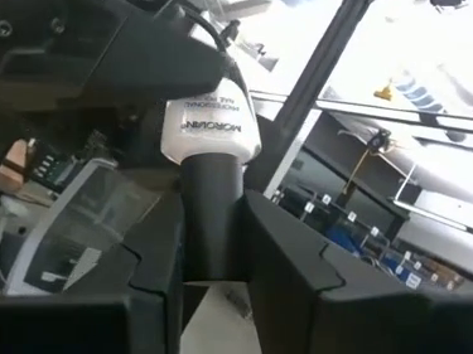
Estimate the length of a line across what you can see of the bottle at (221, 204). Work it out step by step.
Real size ≈ 4.7 cm
Opposite edges: (202, 96), (234, 276)
Size in the image = √((234 - 202)² + (276 - 96)²) = 183 px
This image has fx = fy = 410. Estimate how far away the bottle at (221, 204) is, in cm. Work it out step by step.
Depth = focal length · real size / size in the image = 410 · 4.7 / 183 = 10.5 cm
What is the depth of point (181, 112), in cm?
11.2
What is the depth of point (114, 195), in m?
1.753
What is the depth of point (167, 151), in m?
0.113
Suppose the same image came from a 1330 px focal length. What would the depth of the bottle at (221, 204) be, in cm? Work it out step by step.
Depth = focal length · real size / size in the image = 1330 · 4.7 / 183 = 34.2 cm
